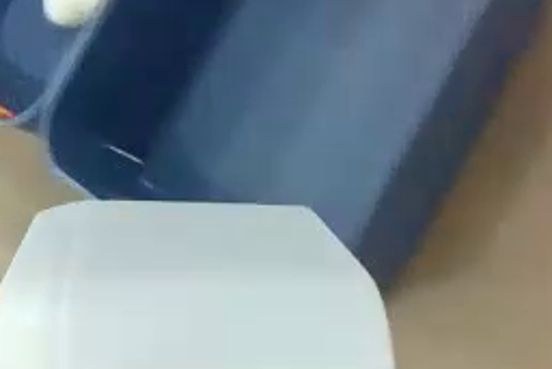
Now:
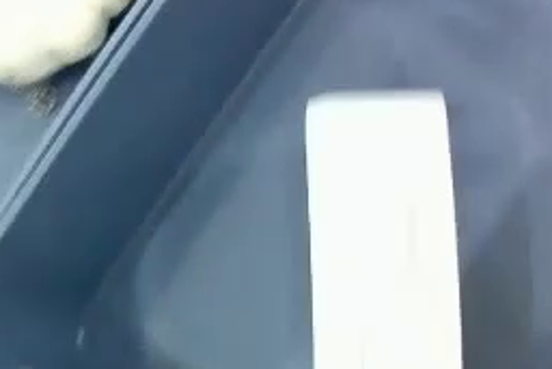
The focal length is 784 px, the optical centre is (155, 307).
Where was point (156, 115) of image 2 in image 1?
[174, 5]
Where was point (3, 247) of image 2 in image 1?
[71, 83]
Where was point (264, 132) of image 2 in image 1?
[258, 19]
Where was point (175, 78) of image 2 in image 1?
out of view
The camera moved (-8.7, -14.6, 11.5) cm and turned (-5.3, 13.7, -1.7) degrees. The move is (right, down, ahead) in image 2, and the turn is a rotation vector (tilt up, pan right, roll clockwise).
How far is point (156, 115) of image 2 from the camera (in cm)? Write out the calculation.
Match in image 1: (174, 5)
Lens distortion: too large to triangulate
Depth by eye ≈ 30.4 cm
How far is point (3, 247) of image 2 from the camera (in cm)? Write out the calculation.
Match in image 1: (71, 83)
Lens distortion: too large to triangulate
Depth by eye ≈ 27.9 cm
